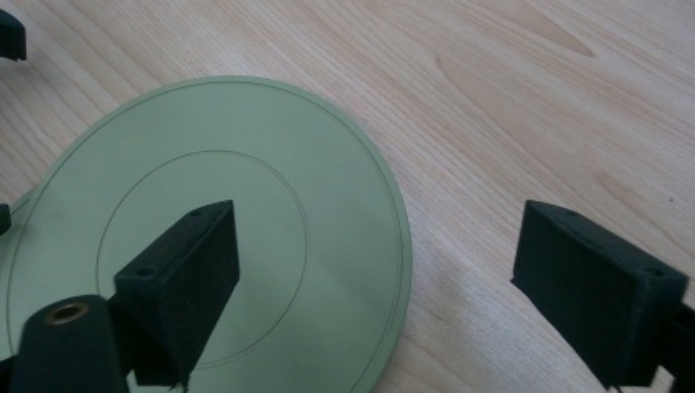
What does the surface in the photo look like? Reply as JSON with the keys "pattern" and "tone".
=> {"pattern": "wood grain", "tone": "light"}
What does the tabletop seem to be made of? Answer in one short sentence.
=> It seems to be made of wood or a wood-look laminate.
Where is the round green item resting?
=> On the wooden surface
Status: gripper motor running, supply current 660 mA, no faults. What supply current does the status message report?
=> 660 mA
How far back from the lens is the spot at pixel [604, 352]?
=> 0.069 m
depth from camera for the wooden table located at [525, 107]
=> 0.165 m
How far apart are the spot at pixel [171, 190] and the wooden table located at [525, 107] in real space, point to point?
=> 0.161 m
